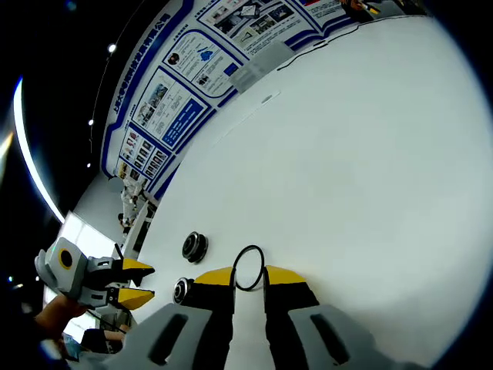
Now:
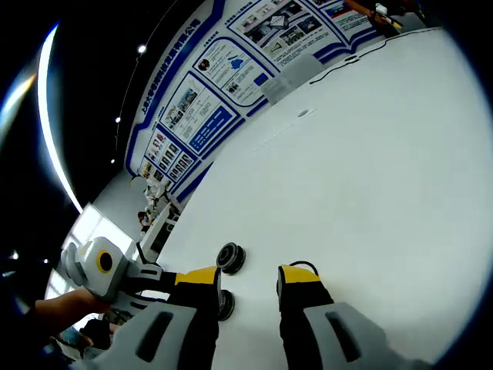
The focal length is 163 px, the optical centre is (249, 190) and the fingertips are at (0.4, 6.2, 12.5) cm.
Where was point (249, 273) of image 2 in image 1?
[212, 260]
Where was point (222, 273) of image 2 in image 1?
[187, 262]
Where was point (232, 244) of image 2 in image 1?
[194, 233]
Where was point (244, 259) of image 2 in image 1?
[207, 246]
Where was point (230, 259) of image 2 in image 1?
[193, 247]
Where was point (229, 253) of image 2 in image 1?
[191, 242]
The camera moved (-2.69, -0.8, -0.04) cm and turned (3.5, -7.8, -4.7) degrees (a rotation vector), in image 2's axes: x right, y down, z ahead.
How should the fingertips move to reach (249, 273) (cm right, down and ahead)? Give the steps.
Match in image 1: (212, 260)
Lens distortion: too large to triangulate
Estimated depth: about 18.1 cm
Right of the camera: about -0.1 cm
Down from the camera: about 10.0 cm
Offset = (right, down, depth) - fingertips = (-0.1, 10.0, 18.1) - (0.4, 6.2, 12.5) = (-0.5, 3.8, 5.6) cm
Between the fingers? no
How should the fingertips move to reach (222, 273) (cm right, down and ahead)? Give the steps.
Match in image 1: (187, 262)
Lens distortion: too large to triangulate
Estimated depth: about 21.8 cm
Right of the camera: about -4.1 cm
Down from the camera: about 12.2 cm
Offset = (right, down, depth) - fingertips = (-4.1, 12.2, 21.8) - (0.4, 6.2, 12.5) = (-4.5, 6.0, 9.3) cm
Between the fingers? no
